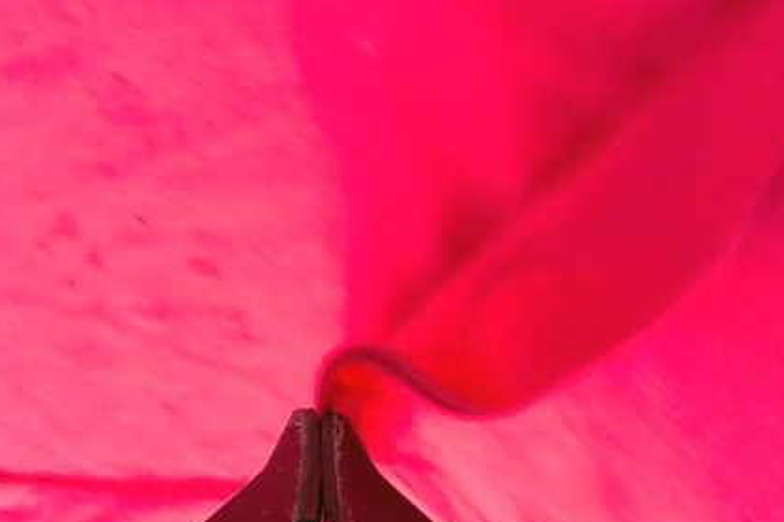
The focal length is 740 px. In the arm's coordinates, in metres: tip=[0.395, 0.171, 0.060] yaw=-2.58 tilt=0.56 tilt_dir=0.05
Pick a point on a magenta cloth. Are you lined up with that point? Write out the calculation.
Magenta cloth: pixel (87, 152)
Going straight down, the gripper lands at: (406, 322)
Error right in the picture ≈ -0.101 m
Error up in the picture ≈ 0.024 m
Picture right, in the arm's axes = (cos(yaw), sin(yaw)) = (cos(-2.58), sin(-2.58)) = (-0.846, -0.533)
Picture up, in the arm's axes = (-sin(yaw), cos(yaw)) = (0.533, -0.846)
Move = error right × picture right + error up × picture up = -0.101 × (-0.846, -0.533) + 0.024 × (0.533, -0.846) = (0.098, 0.034) m
New position = tip + move = (0.395, 0.171) + (0.098, 0.034) = (0.493, 0.205) m
Length of the move = √(0.098² + 0.034²) = 0.104 m
Lined up (within 0.02 m)? 0.104 ≥ 0.02, so no
